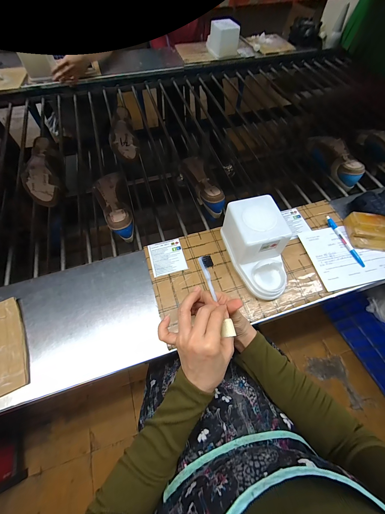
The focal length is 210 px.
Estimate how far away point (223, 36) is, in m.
0.944
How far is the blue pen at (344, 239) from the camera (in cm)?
49.5
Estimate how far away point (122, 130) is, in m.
0.708
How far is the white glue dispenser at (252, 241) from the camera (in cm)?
43.0
